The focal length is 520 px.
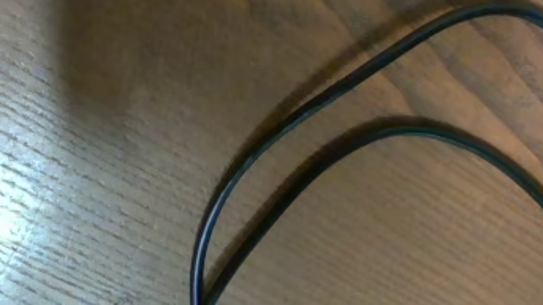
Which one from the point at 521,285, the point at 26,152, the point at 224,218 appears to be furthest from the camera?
the point at 521,285

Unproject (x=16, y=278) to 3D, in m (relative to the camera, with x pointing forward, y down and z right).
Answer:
(0.169, 0.045, -0.089)

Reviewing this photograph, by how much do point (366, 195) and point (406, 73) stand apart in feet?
0.150

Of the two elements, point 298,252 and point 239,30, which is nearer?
point 239,30

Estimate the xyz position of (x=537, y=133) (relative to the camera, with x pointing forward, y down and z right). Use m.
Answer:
(0.209, -0.007, 0.100)

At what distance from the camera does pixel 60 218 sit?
168 mm

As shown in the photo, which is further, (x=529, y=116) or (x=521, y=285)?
(x=521, y=285)

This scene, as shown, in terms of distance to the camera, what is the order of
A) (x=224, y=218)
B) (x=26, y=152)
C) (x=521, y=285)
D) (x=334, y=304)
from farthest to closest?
(x=521, y=285)
(x=334, y=304)
(x=224, y=218)
(x=26, y=152)

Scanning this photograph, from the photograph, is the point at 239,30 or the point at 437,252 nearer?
the point at 239,30

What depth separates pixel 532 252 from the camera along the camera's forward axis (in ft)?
0.736

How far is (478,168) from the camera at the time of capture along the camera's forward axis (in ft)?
0.678

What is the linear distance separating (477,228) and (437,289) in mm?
29

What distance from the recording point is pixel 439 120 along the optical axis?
0.197 m

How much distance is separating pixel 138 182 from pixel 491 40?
0.438 ft

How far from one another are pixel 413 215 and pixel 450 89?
0.160ft

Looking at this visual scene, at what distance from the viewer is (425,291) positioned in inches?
8.48

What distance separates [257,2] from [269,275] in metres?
0.099

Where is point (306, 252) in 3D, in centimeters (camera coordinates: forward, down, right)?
(19.6, 3.8, 1.3)

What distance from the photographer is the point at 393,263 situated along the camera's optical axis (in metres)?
0.208

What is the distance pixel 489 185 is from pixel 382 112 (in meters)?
0.056

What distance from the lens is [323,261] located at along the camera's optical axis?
199 millimetres

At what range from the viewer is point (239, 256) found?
18.9 centimetres

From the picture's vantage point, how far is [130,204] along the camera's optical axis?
173 millimetres
